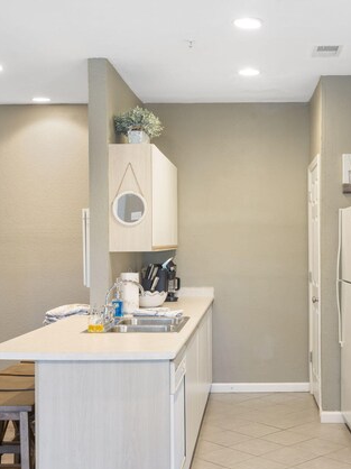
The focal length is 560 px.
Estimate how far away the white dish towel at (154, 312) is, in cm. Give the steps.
Edge pixels: (134, 310), (183, 313)
Physical span: about 32.4 cm
Span in the image = sqrt((183 - 134)^2 + (313 - 310)^2) = 49 px
Depth = focal length * physical span / span in the image = 560 * 32.4 / 49 = 370.3 cm
